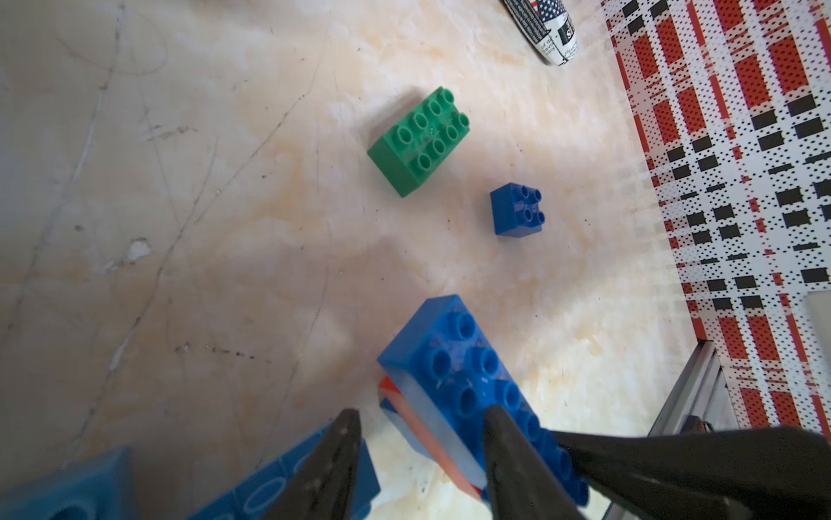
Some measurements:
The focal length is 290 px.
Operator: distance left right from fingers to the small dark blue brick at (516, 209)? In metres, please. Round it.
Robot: Roughly 0.07 m to the right for the small dark blue brick at (516, 209).
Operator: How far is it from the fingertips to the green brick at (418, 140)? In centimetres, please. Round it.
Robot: The green brick at (418, 140) is 13 cm away.
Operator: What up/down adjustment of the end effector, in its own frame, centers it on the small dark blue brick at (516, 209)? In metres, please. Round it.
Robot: The up/down offset of the small dark blue brick at (516, 209) from the tool axis, in gripper coordinates, is 0.02 m up.
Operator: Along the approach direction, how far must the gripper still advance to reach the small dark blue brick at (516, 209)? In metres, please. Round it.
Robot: 0.14 m forward.
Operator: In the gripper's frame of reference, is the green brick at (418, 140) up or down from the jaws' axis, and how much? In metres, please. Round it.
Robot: The TCP, moving up or down in the tool frame to center on the green brick at (418, 140), needs to go 0.07 m up.
